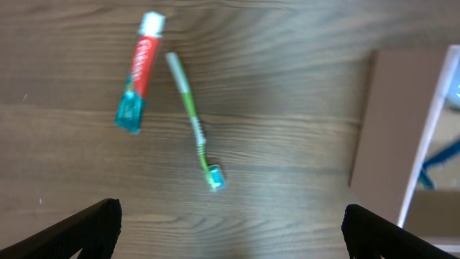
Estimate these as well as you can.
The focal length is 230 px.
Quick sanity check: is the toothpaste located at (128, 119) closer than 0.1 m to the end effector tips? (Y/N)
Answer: N
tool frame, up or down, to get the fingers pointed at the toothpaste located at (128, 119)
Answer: down
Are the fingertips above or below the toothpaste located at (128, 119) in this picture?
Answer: below
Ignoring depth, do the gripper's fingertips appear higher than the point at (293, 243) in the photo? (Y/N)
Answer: Y
